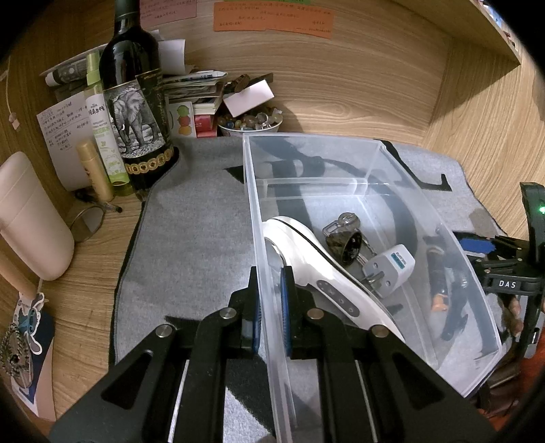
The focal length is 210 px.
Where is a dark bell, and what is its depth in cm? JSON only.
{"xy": [344, 239], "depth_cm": 18.3}
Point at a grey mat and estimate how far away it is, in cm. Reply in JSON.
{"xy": [191, 245], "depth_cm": 19.4}
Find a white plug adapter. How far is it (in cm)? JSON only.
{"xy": [392, 269], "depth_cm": 14.5}
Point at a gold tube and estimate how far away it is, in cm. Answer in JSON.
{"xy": [95, 170], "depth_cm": 20.5}
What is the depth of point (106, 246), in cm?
19.5
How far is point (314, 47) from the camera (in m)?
0.276
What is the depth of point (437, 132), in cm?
37.8
